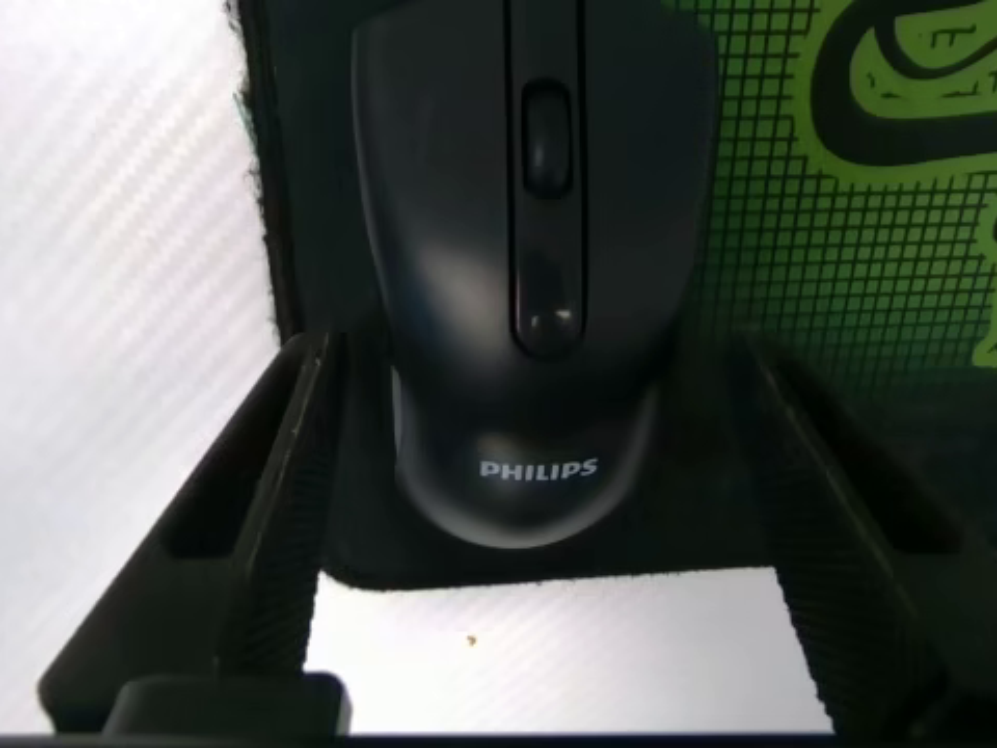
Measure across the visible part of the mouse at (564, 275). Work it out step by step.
Physical span ≈ 5.0 cm
Endpoints: (376, 275), (690, 275)
Span in pixels = 690 − 376 = 314 px
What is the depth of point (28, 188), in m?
0.125
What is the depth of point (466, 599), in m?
0.170
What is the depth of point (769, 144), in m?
0.131
